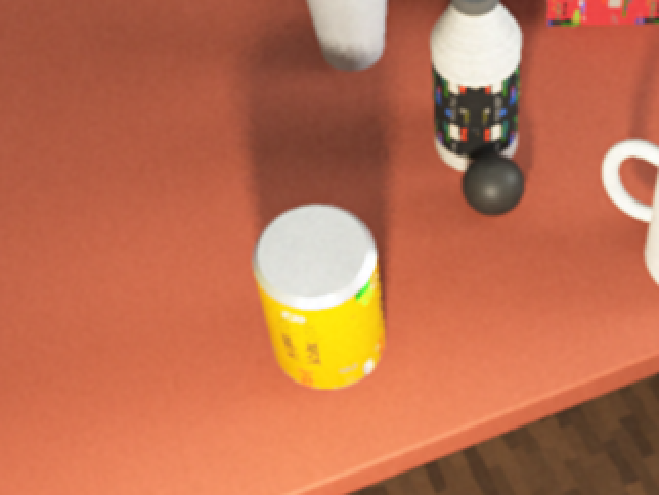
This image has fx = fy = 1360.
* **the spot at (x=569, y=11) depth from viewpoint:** 102.3 cm
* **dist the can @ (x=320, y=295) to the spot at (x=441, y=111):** 20.0 cm
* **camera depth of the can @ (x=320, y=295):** 79.6 cm
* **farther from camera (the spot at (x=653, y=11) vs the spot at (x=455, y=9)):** The spot at (x=653, y=11)
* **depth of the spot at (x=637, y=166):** 96.1 cm
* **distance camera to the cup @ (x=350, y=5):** 96.0 cm
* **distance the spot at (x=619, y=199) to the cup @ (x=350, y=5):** 22.9 cm
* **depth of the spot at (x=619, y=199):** 90.6 cm
